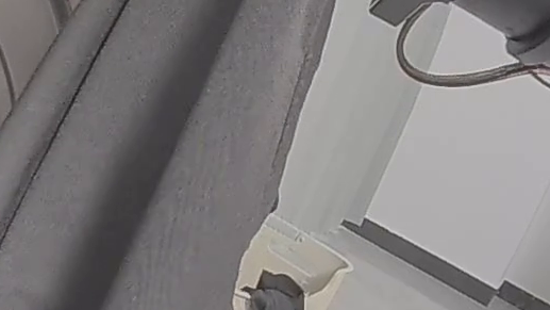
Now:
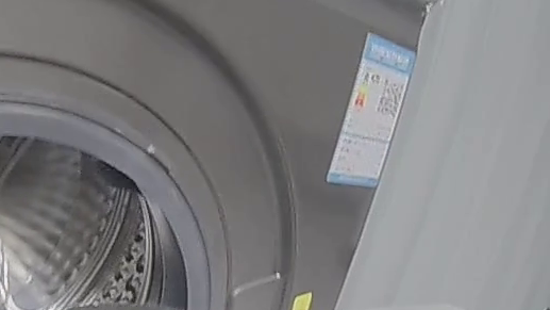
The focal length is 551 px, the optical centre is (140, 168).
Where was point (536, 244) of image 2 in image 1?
[335, 157]
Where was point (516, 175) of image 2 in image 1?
[319, 90]
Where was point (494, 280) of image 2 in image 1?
[294, 188]
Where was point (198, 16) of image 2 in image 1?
out of view
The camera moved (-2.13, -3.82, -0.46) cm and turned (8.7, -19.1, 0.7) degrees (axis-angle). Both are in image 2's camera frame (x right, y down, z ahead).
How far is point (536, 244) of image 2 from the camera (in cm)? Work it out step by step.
Match in image 1: (335, 157)
Lens distortion: too large to triangulate
Estimated depth ~ 162.5 cm
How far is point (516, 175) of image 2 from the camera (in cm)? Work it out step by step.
Match in image 1: (319, 90)
Lens distortion: too large to triangulate
Estimated depth ~ 139.9 cm
